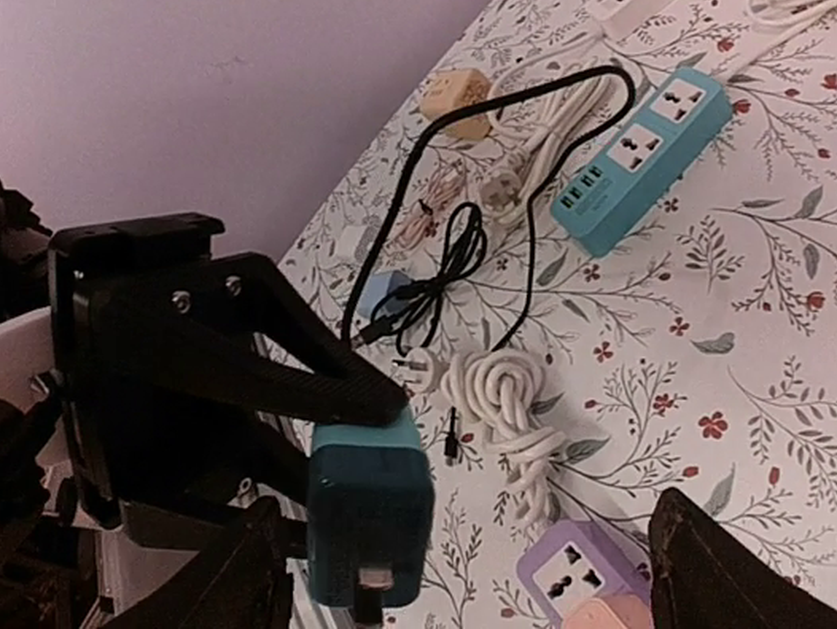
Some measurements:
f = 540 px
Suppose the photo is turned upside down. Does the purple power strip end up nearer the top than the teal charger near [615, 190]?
Yes.
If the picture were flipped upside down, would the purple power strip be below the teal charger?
No.
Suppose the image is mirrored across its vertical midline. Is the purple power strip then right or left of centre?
Left.
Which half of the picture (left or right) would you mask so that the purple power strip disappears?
Right.
